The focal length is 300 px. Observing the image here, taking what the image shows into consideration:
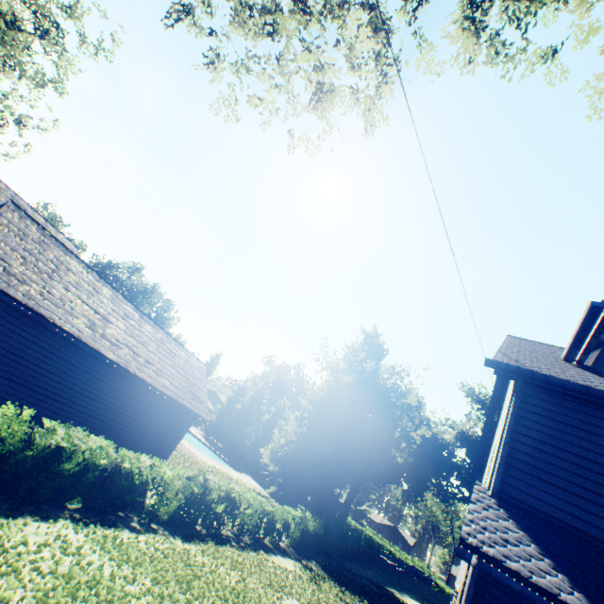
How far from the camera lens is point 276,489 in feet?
118

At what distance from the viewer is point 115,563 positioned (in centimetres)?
663

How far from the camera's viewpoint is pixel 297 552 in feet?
62.5

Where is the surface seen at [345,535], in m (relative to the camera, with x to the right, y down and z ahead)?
(3.93, 20.92, 27.05)

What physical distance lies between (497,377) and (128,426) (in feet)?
50.0

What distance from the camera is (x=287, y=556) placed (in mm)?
16531

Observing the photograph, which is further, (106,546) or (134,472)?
(134,472)

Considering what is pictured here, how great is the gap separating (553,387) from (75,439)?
460 inches

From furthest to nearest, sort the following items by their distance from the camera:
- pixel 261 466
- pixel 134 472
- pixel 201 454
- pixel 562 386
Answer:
pixel 261 466 → pixel 201 454 → pixel 134 472 → pixel 562 386

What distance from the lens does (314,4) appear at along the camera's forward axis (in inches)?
359

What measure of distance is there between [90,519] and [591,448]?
11.4 meters

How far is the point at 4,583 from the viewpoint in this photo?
182 inches

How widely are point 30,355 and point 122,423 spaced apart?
4396 mm

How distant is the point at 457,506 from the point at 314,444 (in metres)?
54.3

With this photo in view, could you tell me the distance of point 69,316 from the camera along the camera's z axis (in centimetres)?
1008

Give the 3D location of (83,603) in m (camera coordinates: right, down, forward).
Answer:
(-3.65, 5.04, 5.05)

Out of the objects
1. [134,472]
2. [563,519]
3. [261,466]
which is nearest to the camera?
[563,519]

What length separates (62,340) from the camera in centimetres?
990

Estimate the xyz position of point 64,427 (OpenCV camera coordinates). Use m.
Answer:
(-6.44, 3.42, 8.20)

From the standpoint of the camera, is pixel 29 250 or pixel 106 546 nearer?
pixel 106 546

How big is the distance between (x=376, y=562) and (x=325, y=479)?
1872 cm

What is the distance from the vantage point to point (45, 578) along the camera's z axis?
5121 mm
